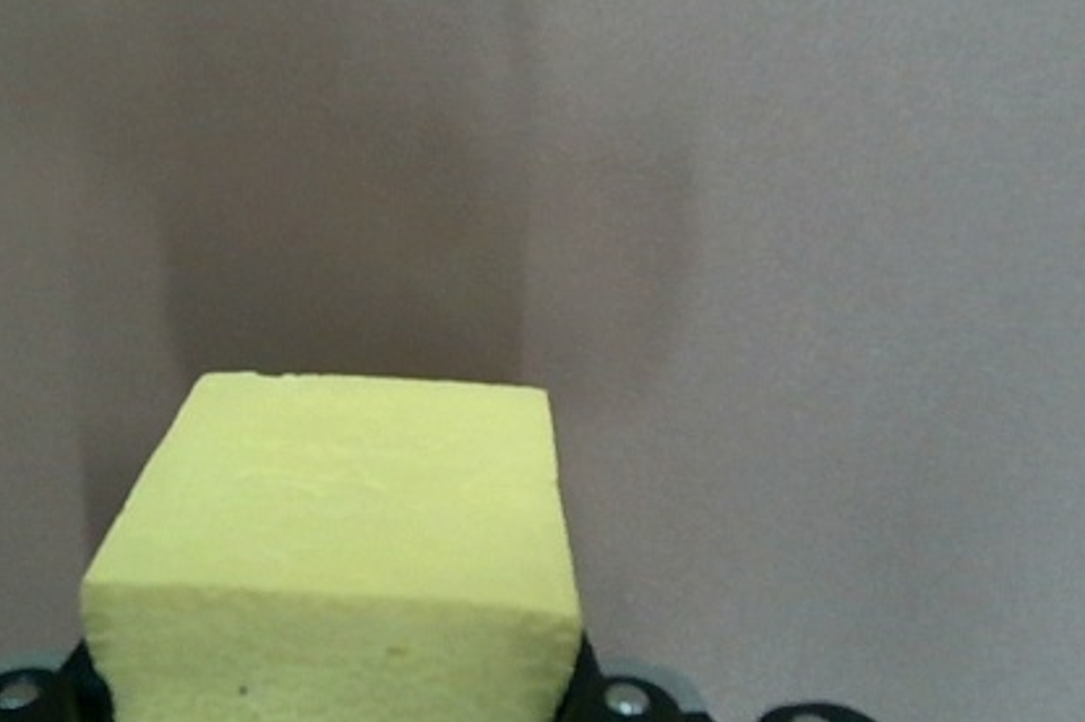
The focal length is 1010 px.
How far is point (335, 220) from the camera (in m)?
0.19
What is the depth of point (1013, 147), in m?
0.17
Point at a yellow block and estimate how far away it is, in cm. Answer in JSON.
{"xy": [335, 611], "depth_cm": 11.3}
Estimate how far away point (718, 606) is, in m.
0.19
